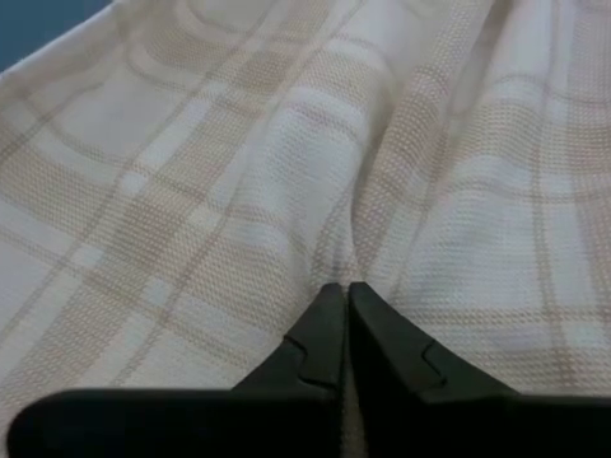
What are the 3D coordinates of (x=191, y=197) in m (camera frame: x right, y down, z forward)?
(-0.036, -0.010, 0.131)

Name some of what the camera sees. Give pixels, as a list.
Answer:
- towel (283,166)

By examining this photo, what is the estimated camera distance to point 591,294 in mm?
106

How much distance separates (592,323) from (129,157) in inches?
5.74

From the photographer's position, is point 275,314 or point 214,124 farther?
point 214,124

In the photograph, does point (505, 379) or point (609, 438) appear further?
point (505, 379)

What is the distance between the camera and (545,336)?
10.0 cm

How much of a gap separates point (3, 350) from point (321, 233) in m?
0.094

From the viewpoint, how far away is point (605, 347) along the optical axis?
99 millimetres

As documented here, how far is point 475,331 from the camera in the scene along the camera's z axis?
0.337ft

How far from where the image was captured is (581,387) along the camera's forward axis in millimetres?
95

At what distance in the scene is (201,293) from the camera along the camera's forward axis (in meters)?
0.116

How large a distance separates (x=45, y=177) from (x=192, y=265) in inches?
2.60

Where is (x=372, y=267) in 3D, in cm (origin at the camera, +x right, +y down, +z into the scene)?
(1.8, 1.1, 11.2)

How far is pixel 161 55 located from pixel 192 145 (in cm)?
4.9

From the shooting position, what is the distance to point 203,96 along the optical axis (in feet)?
0.504

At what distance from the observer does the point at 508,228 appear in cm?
11.8

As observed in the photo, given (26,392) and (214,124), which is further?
(214,124)
